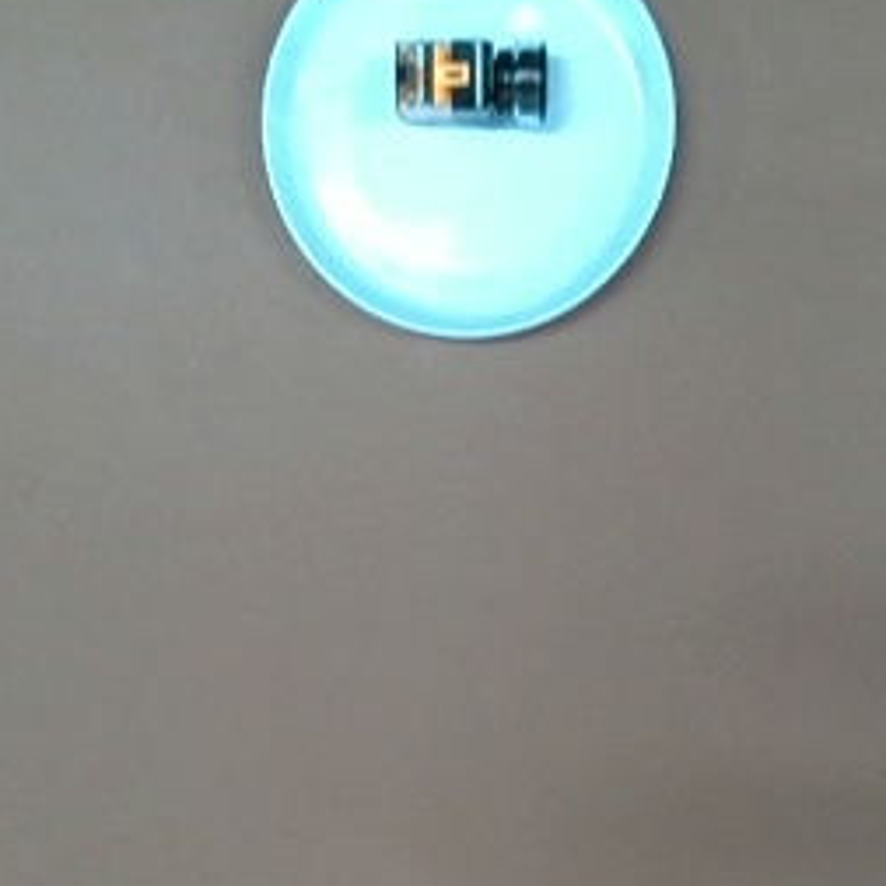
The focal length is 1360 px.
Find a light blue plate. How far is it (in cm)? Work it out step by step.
Position in the image: (450, 232)
Edge pixels: (264, 120), (674, 120)
Size in the image = 674 - 264 = 410 px
Real size ≈ 18.4 cm
Distance = focal length × real size / size in the image = 1360 × 18.4 / 410 = 61.0 cm
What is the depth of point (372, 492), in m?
0.655
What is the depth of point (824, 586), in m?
0.654
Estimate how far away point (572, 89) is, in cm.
60.9
